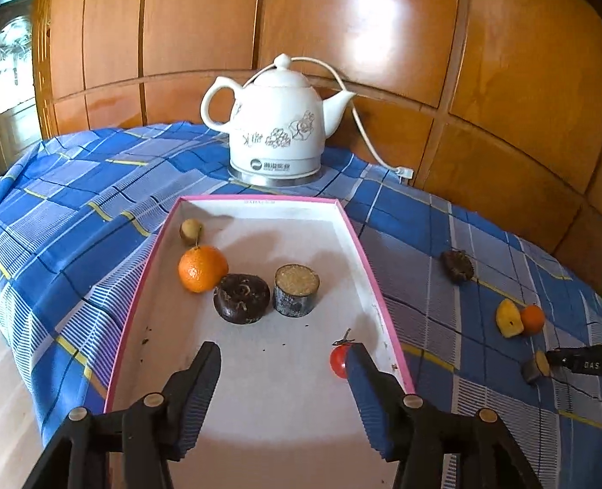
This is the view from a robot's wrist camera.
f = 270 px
What is the distance between the camera and the point at x=240, y=406?
Answer: 14.7 cm
Which would the camera see as farther away: the point at x=154, y=223 or the point at x=456, y=374?
Answer: The point at x=154, y=223
What depth would a depth sensor at the camera report for the point at x=239, y=263?
Answer: 25.3 cm
Assess if the point at x=286, y=95 is at a larger distance from the camera than the point at x=271, y=385.
Answer: Yes
How far would I have to move to get from the point at x=239, y=263 to the point at x=271, y=385 in a straight line?
Answer: 12.4 cm
